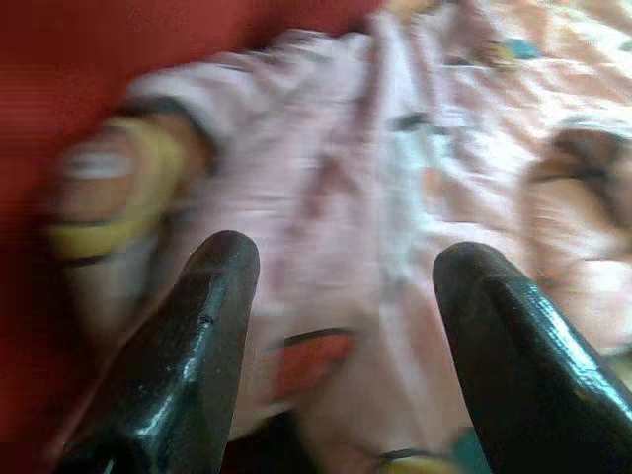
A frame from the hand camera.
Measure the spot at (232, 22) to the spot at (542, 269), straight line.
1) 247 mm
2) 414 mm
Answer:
1) 247 mm
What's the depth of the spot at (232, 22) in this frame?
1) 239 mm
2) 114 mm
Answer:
1) 239 mm
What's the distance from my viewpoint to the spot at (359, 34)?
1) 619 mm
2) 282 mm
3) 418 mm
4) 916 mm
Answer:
3) 418 mm
